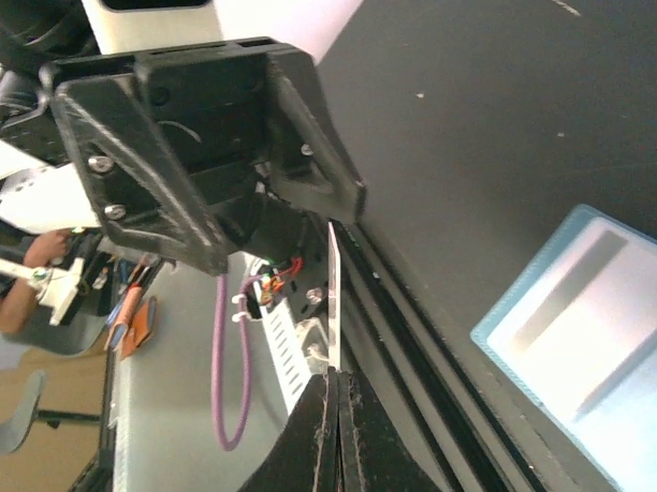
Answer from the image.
| farther one between the spot at (548, 224) and the spot at (171, 428) | the spot at (171, 428) |
| farther target (the spot at (618, 307), the spot at (511, 25)) | the spot at (511, 25) |
| direct distance the spot at (171, 428)–the spot at (548, 224) | 50.5 cm |
| the spot at (434, 109) observed depth | 38.0 cm |
| farther target (the spot at (451, 27), the spot at (194, 208)) | the spot at (451, 27) |
